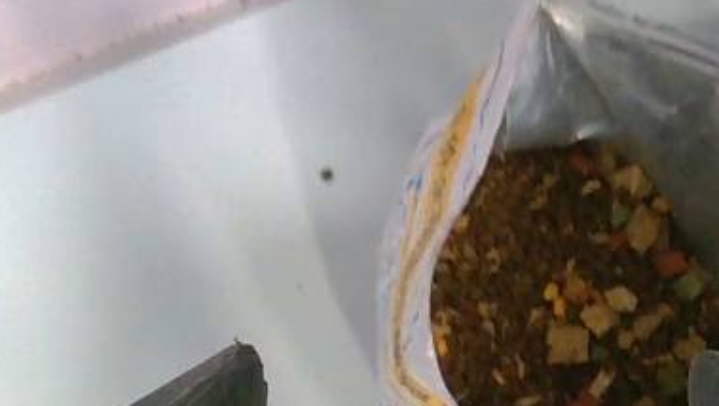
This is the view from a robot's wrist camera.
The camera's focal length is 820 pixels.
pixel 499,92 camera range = 296 mm
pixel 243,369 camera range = 142 mm
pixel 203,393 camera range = 122 mm
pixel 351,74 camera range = 636 mm
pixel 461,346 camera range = 420 mm
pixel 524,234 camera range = 427 mm
